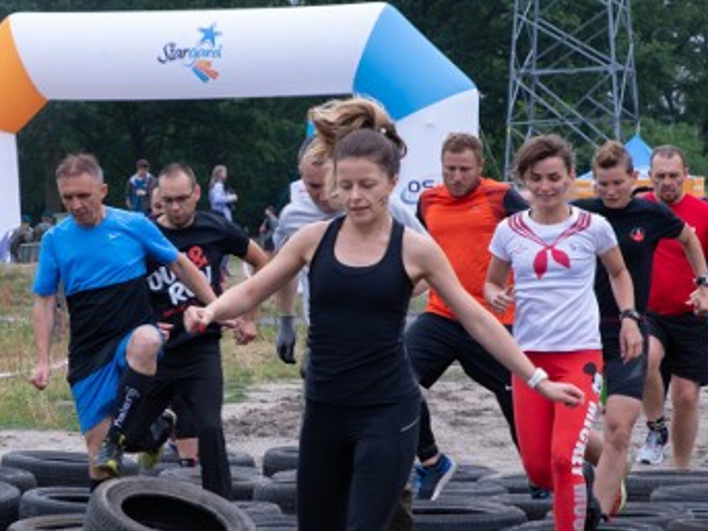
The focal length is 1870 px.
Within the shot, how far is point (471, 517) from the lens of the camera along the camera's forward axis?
8.90m

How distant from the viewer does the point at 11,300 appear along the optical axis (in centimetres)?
2721

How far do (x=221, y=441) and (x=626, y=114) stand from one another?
158 ft

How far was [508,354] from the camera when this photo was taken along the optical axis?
6.46 meters

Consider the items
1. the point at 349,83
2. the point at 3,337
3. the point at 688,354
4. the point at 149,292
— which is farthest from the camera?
the point at 349,83

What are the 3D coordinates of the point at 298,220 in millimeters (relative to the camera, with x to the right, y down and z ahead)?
(-264, -215, 8861)

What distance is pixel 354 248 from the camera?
6.19m

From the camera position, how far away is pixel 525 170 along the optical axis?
318 inches

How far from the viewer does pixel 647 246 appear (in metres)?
9.76

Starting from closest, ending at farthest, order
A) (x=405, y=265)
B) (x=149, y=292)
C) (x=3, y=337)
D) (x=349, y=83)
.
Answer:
(x=405, y=265)
(x=149, y=292)
(x=3, y=337)
(x=349, y=83)

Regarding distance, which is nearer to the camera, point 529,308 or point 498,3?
point 529,308

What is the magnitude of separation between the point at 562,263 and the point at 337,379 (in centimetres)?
224

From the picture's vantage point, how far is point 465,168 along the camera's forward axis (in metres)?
9.42

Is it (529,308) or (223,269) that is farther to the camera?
(223,269)

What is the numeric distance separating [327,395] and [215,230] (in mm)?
3898

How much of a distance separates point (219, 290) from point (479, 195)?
1695mm

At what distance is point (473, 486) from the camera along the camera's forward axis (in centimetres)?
1028

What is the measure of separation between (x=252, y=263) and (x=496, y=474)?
3.26m

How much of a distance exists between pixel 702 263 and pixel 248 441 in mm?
5544

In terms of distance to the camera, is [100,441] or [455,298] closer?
[455,298]

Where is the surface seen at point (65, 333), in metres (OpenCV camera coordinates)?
(-3.46, 0.81, 22.26)

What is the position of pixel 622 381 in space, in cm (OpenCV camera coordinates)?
(129, 56, 907)

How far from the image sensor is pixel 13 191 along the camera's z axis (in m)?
31.3
